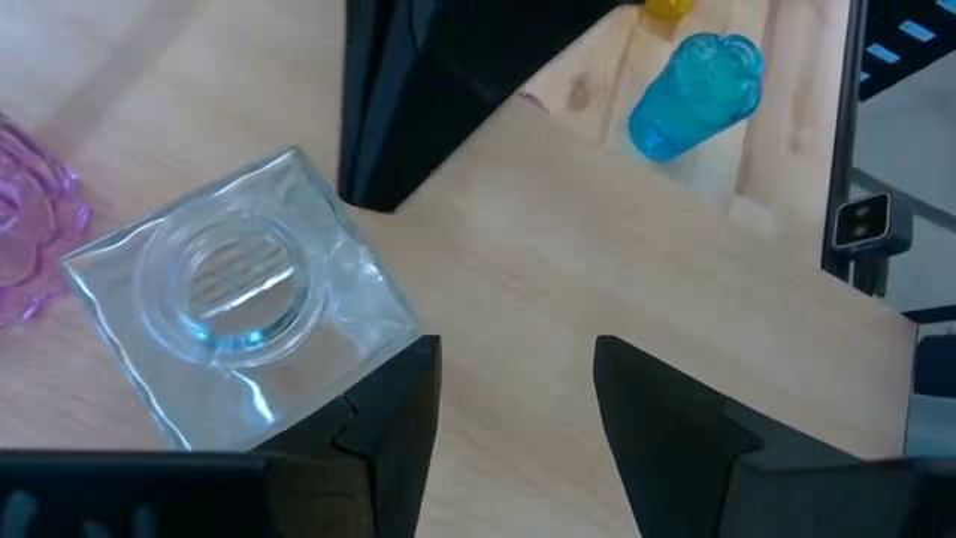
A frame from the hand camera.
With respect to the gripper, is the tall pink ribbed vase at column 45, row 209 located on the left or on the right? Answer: left
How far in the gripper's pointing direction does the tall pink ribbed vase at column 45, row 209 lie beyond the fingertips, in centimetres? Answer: 3.6
